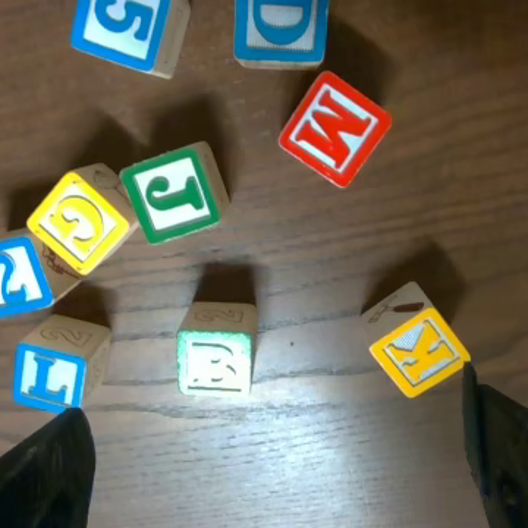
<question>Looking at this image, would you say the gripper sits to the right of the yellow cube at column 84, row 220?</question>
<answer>yes</answer>
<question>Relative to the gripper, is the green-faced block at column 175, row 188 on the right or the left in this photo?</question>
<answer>left</answer>
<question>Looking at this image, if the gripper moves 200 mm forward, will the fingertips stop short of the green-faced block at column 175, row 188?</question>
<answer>no</answer>
